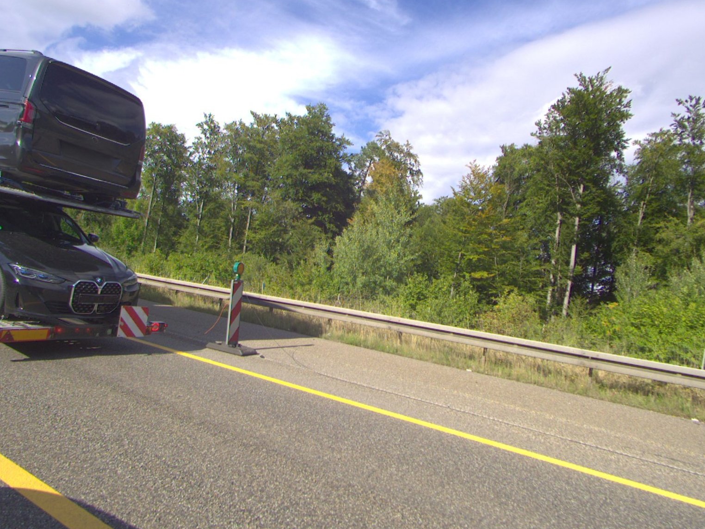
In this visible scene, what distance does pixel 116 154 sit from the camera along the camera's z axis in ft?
21.3

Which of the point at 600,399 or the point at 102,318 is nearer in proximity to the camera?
the point at 102,318

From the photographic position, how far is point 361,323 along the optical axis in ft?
36.0

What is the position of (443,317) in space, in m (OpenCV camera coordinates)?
(2.39, 1.34, 11.98)

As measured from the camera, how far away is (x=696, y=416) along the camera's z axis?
24.1 ft

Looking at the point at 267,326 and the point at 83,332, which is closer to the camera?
the point at 83,332

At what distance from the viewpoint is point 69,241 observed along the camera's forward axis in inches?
262

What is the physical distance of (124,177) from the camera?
6.61 metres

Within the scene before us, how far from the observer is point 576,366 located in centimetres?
953

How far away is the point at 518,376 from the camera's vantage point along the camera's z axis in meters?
8.83

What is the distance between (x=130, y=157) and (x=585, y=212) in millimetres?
49176

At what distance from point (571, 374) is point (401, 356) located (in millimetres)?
3385

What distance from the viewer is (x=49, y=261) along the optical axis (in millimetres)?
5681

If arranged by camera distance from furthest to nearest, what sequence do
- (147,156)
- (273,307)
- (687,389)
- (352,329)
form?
(273,307), (352,329), (687,389), (147,156)

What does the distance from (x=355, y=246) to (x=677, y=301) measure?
16561 mm

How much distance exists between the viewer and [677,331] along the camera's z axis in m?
15.1

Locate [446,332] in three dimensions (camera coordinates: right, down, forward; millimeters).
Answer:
(2032, 1425, 9929)

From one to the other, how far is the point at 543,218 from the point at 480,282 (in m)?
16.8

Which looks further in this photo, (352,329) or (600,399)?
(352,329)

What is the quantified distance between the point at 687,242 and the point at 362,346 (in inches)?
1290

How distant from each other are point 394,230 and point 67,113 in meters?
25.2

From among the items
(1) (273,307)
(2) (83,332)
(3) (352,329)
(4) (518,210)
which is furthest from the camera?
(4) (518,210)

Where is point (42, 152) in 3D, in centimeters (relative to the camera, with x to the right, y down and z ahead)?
(-385, -134, 563)
